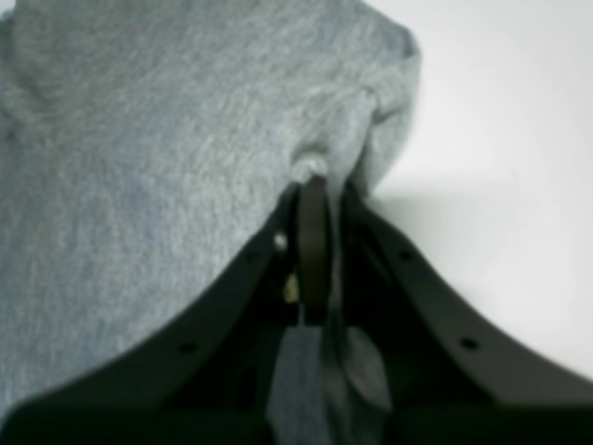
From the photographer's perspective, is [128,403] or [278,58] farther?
[278,58]

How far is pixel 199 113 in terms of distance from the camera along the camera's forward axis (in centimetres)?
15.8

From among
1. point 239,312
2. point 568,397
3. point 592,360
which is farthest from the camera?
point 592,360

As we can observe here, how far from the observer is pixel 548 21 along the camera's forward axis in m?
0.122

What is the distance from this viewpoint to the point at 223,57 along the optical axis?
0.532 ft

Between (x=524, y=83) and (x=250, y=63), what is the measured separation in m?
0.116

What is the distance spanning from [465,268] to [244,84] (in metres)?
0.122

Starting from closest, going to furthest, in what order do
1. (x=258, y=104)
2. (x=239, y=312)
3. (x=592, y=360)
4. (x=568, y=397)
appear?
1. (x=568, y=397)
2. (x=239, y=312)
3. (x=592, y=360)
4. (x=258, y=104)

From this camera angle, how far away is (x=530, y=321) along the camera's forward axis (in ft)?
0.357

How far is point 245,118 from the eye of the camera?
0.150 meters

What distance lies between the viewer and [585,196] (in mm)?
110

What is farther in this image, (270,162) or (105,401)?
(270,162)

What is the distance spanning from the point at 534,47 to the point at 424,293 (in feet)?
0.394

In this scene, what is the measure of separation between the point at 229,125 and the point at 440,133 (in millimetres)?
89

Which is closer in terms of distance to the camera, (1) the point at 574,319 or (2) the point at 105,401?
(2) the point at 105,401

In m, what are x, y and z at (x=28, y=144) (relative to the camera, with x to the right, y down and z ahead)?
(-0.131, -0.038, 0.181)

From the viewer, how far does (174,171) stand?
0.153m

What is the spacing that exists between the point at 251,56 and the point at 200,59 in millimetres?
26

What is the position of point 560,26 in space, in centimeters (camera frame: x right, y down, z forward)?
(10.2, -7.6, 12.0)

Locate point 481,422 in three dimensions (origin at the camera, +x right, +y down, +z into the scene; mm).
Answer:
(21, 23, 36)

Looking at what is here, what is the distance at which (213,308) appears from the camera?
7.0 cm

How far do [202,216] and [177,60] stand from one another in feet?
0.264

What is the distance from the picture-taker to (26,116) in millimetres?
182
